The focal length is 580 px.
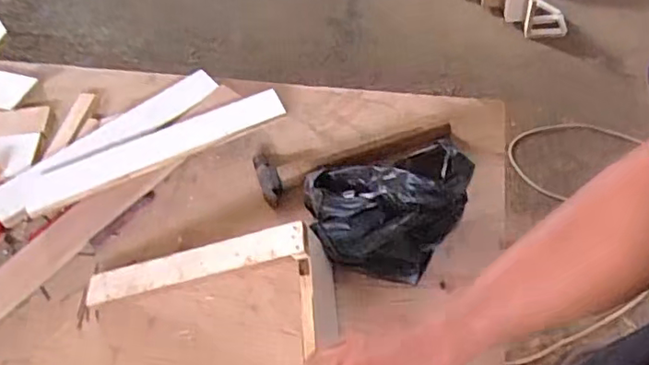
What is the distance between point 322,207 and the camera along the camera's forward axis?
756mm

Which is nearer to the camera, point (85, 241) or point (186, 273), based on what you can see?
point (186, 273)

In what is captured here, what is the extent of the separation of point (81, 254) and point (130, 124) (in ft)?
0.691

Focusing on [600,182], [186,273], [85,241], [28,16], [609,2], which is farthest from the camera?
[28,16]

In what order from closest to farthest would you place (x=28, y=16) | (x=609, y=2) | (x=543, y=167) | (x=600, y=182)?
(x=600, y=182), (x=543, y=167), (x=609, y=2), (x=28, y=16)

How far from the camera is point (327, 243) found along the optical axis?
760mm

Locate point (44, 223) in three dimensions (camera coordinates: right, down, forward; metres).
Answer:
(-0.400, 0.058, 0.850)

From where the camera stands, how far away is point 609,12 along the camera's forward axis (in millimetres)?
1877

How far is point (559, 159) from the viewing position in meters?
1.637

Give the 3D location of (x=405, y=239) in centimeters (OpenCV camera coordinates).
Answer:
(10.4, 7.3, 75.2)

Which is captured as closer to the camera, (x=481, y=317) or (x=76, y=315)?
(x=481, y=317)

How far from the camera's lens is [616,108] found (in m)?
1.673

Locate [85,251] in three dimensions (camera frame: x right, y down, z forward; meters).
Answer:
(-0.329, 0.094, 0.816)

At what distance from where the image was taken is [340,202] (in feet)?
2.475

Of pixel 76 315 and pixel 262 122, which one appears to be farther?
pixel 262 122

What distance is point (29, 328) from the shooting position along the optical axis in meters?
0.761

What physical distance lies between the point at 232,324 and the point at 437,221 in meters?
0.292

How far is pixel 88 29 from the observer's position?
215.9 centimetres

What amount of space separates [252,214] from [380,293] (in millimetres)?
218

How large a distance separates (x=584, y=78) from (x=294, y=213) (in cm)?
131.2

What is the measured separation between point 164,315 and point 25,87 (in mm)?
498

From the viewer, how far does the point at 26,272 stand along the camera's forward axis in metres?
0.795

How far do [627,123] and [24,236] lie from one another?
1541mm
